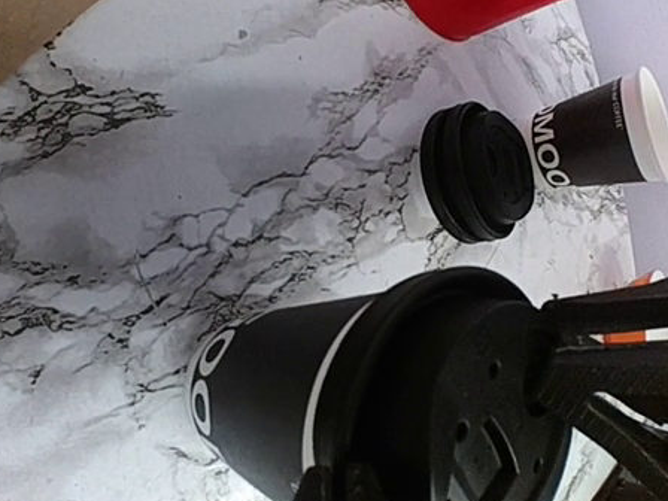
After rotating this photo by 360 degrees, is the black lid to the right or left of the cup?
left

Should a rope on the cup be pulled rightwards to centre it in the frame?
no

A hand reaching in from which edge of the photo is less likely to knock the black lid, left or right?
left

